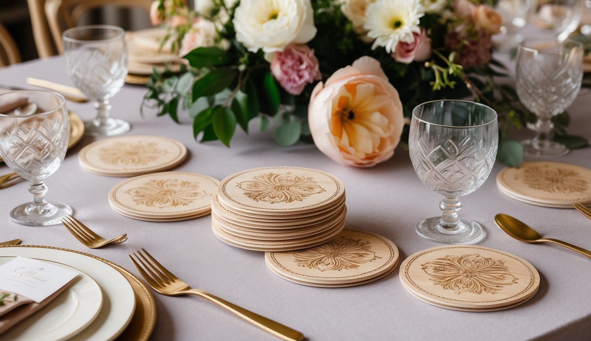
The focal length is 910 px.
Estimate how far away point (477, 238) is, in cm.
74.3
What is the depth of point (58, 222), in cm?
76.6
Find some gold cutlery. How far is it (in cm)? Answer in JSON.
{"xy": [88, 234], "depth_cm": 74.2}
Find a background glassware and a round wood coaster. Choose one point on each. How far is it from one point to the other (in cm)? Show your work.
Background glassware: at (452, 161), depth ≈ 72.0 cm
Round wood coaster: at (468, 277), depth ≈ 67.8 cm
Gap in the image plane ≈ 8.7 cm
Depth gap = 72.0 − 67.8 = 4.2 cm
Straight-line distance = √(gap in the image plane² + depth gap²) = √(8.7² + 4.2²) = 9.7 cm
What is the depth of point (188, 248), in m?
0.727
